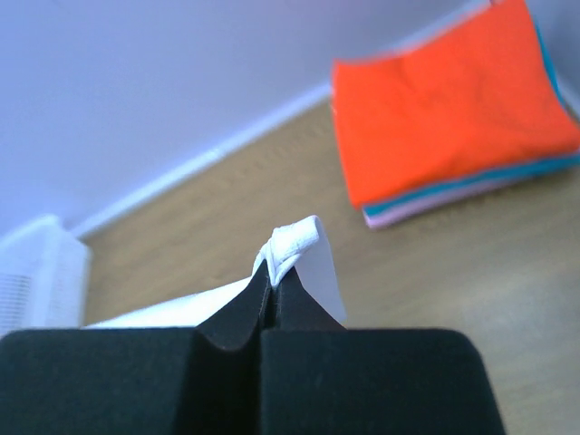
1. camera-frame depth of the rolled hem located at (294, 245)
13.0 centimetres
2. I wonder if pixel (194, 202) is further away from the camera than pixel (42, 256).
no
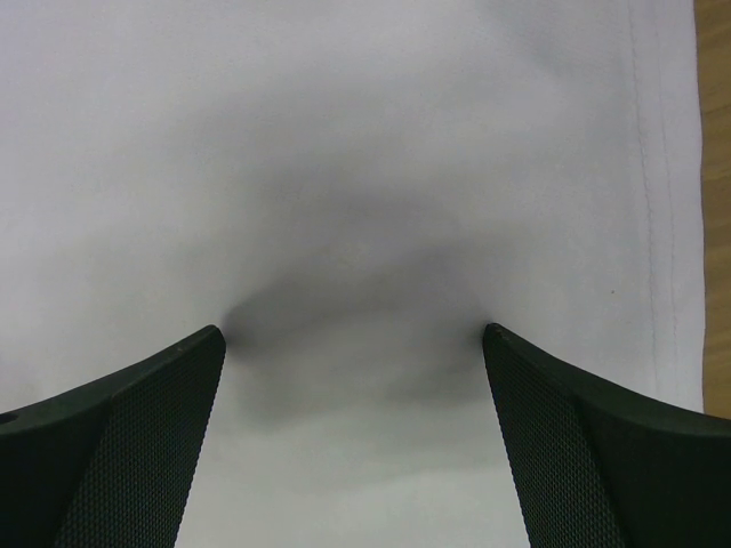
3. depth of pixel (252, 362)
15.9 centimetres
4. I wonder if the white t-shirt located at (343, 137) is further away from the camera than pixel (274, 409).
no
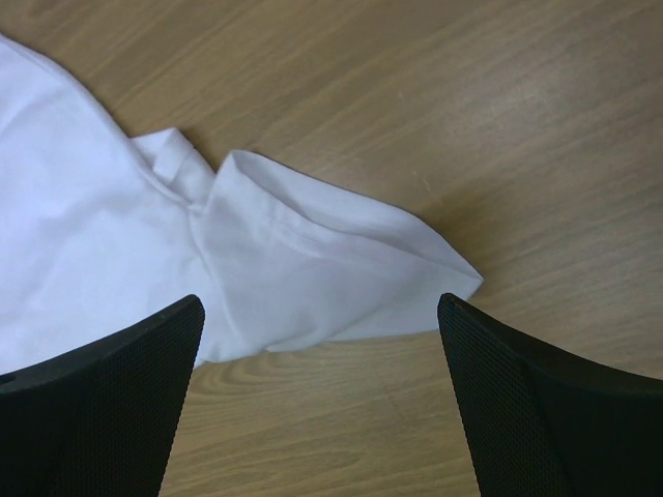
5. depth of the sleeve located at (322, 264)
22.1 centimetres
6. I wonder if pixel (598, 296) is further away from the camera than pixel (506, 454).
yes
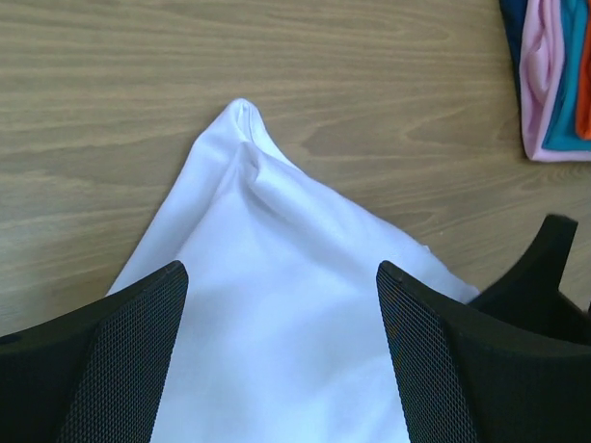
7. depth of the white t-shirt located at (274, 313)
23.7 centimetres
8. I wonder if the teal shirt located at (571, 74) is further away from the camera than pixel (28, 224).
yes
